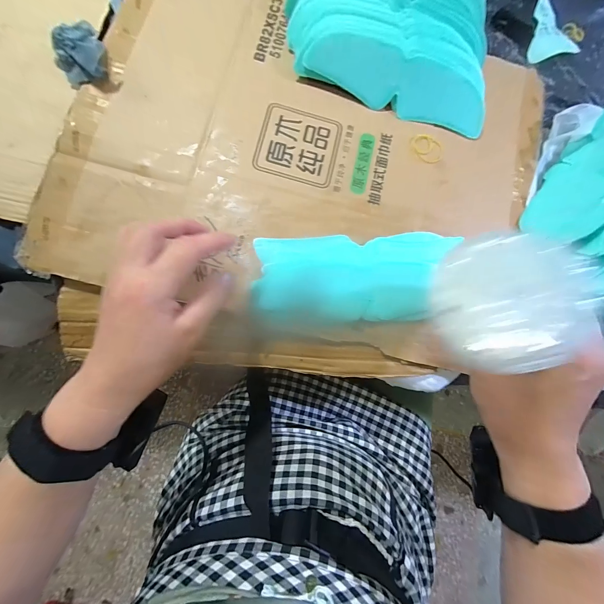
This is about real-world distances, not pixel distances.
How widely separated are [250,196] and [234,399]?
297 millimetres

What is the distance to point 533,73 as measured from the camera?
368 millimetres

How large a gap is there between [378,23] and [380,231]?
229mm

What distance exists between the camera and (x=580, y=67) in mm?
388

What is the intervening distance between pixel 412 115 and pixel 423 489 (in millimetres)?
509

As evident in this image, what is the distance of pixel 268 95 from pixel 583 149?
1.283 ft

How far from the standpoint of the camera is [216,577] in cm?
23.7

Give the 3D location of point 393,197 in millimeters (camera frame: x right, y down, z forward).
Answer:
(107, -122, 321)

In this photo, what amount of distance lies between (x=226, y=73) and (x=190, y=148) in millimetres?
105

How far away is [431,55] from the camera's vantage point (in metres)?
0.311

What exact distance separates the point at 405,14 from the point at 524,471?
454mm

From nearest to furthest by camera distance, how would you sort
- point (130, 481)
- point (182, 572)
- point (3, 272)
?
point (182, 572)
point (3, 272)
point (130, 481)

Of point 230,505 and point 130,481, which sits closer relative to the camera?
point 230,505

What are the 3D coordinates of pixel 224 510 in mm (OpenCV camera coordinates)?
(-82, 222, 294)

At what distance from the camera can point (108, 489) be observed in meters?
0.882

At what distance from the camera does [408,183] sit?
0.325 metres

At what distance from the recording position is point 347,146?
12.71 inches

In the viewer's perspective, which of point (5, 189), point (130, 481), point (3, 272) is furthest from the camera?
point (130, 481)

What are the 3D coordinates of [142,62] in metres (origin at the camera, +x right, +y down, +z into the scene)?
(-0.172, -0.258, 0.298)

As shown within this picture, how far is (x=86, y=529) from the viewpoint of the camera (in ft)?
2.843

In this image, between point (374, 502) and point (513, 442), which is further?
point (374, 502)

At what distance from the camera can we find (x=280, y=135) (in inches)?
12.39

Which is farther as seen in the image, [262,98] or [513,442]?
[262,98]
